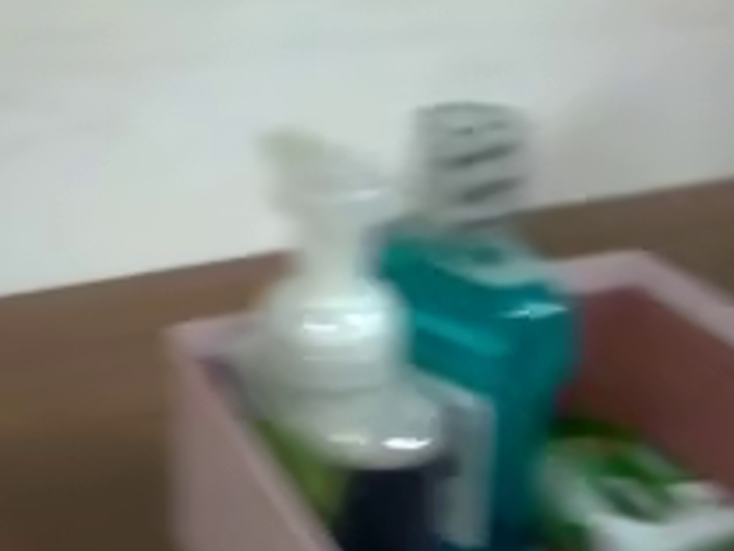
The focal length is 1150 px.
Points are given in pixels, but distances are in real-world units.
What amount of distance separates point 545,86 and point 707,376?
33.3 cm

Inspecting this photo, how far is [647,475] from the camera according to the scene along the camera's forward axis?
444mm

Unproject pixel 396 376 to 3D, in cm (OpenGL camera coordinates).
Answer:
(0.7, -2.9, -34.4)

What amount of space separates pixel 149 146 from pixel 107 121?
0.029 metres

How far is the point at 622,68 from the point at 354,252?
47.8 centimetres

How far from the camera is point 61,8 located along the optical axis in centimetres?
58.8

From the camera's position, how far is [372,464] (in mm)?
329

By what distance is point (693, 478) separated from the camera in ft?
1.460

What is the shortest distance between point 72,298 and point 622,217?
1.163ft

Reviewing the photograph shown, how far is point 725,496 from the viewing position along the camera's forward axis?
1.477 ft

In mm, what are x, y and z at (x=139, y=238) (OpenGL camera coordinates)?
(-133, 22, -658)

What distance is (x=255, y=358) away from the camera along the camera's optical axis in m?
0.349

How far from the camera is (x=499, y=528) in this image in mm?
378

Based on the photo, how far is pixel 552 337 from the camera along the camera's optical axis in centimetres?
35.3

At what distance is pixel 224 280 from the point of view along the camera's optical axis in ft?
2.178

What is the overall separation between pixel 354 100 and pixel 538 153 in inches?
5.43

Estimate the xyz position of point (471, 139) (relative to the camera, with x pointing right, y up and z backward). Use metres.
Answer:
(0.028, 0.039, -0.340)

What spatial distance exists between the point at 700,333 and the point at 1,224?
367mm
